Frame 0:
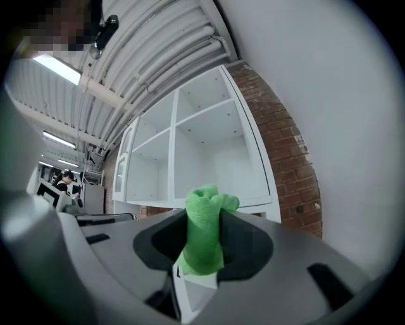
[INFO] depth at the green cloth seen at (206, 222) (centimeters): 8.7
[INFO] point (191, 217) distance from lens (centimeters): 9.0
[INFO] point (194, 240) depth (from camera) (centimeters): 8.7
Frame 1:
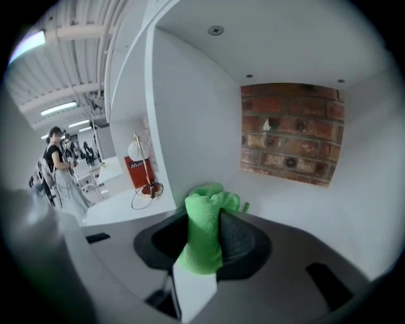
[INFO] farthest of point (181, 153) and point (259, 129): point (259, 129)
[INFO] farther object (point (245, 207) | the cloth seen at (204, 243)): point (245, 207)
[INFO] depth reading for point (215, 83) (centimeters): 11.8
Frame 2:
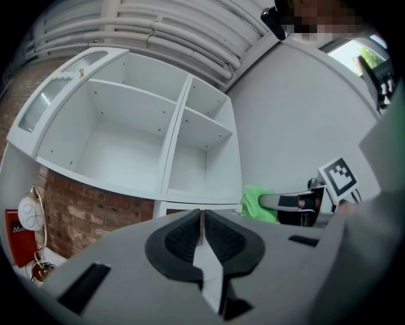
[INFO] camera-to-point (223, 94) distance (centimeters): 54.6
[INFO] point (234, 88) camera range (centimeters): 112.9
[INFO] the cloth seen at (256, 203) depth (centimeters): 18.0
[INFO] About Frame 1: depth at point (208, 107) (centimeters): 11.5
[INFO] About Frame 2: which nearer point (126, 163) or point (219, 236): point (219, 236)
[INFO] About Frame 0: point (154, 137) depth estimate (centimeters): 45.3
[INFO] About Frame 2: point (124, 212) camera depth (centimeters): 36.0
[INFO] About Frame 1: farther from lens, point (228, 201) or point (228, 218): point (228, 201)
